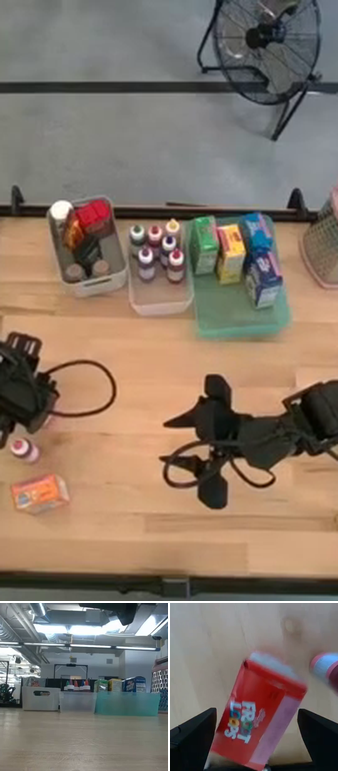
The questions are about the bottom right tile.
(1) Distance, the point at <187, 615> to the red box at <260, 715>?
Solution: 17.6 cm.
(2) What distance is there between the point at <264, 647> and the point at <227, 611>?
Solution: 6.6 cm.
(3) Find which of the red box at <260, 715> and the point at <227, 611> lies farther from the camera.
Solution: The point at <227, 611>.
